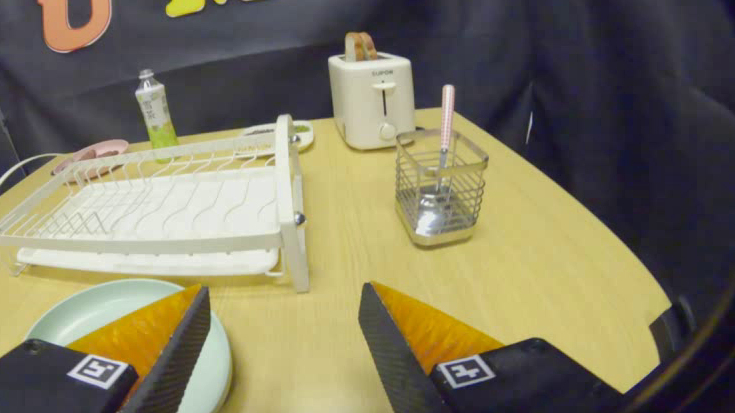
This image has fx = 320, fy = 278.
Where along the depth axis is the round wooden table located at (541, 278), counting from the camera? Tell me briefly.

That's 10.4 in.

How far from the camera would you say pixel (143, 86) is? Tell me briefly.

18.0 in, roughly.

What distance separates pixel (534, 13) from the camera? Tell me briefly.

27.0 in from the camera.

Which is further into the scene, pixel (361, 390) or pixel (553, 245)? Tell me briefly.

Pixel (553, 245), it's more distant.

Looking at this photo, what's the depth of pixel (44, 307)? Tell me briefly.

7.4 in or so.

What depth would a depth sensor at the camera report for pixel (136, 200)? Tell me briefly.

Depth: 15.2 in.

